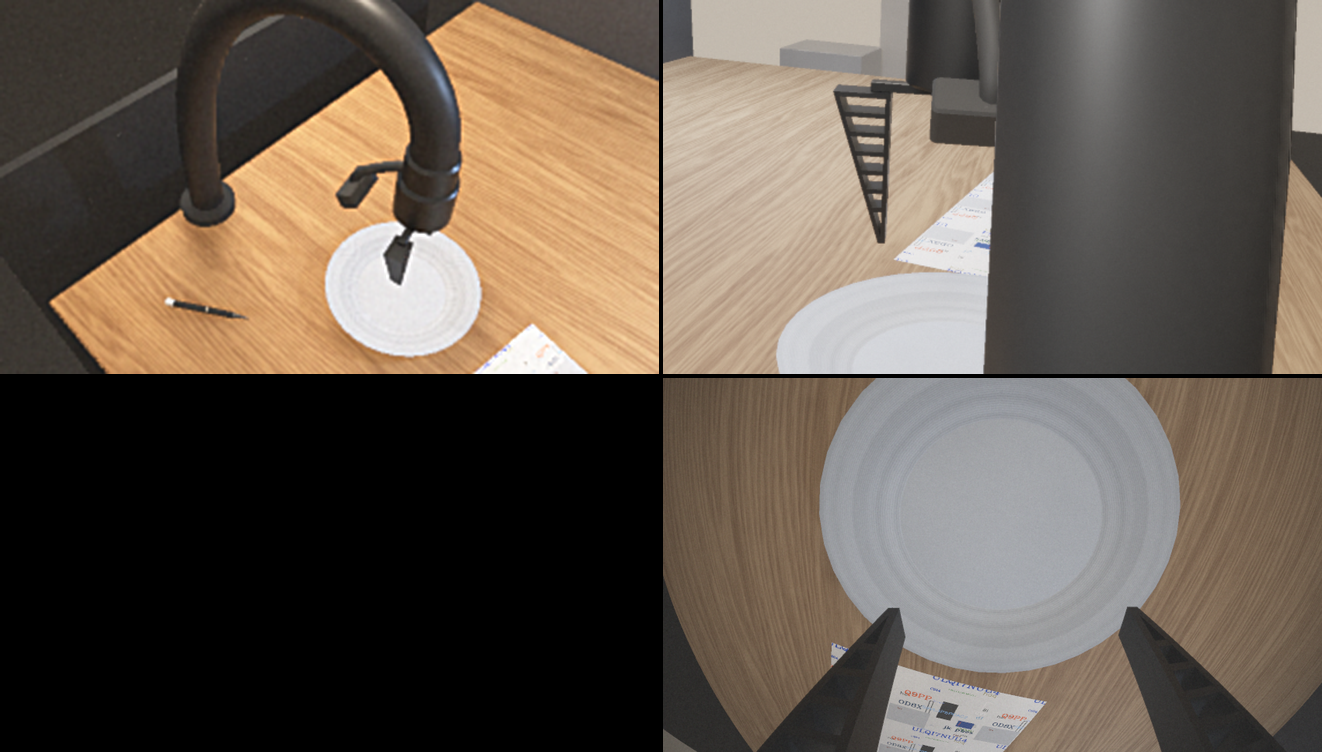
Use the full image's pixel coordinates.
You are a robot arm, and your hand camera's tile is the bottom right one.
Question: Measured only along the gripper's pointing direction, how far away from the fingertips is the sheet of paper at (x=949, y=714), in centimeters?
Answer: 8.6 centimeters.

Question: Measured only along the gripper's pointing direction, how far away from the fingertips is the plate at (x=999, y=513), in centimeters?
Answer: 8.8 centimeters.

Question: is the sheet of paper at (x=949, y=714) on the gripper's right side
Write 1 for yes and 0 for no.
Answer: 0

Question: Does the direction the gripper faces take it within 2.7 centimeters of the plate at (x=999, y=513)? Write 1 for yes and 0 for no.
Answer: 1

